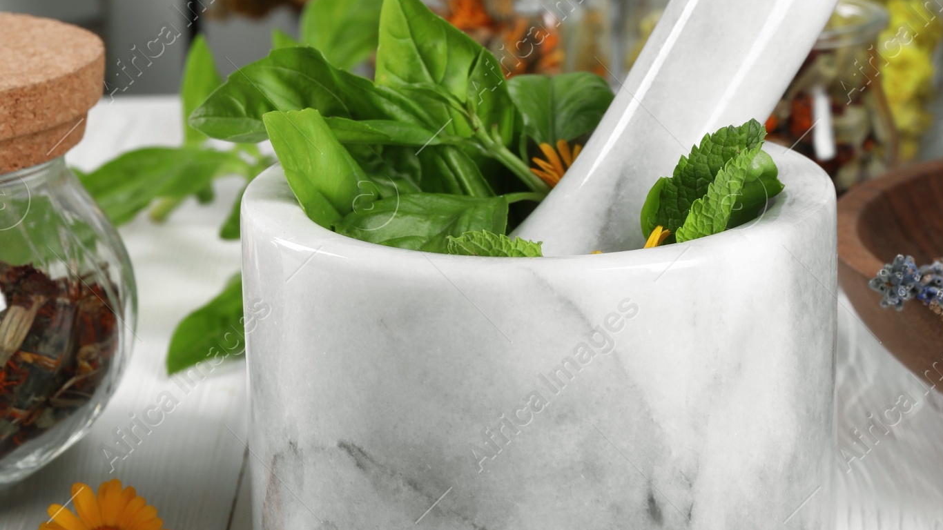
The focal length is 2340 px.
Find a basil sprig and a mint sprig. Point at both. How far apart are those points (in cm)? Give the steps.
Basil sprig: pixel (403, 130), depth: about 48.6 cm
Mint sprig: pixel (714, 186), depth: about 45.4 cm
Difference in the image plane: about 6.3 cm
Depth difference = 48.6 - 45.4 = 3.2 cm
Total distance = sqrt(difference in the image plane^2 + depth difference^2) = sqrt(6.3^2 + 3.2^2) = 7.1 cm
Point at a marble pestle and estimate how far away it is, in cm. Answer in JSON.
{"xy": [698, 69], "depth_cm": 49.6}
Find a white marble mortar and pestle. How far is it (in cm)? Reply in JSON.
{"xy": [560, 365], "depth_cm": 43.2}
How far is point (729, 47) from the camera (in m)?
0.496
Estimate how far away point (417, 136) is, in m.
0.487
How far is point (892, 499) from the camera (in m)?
0.517
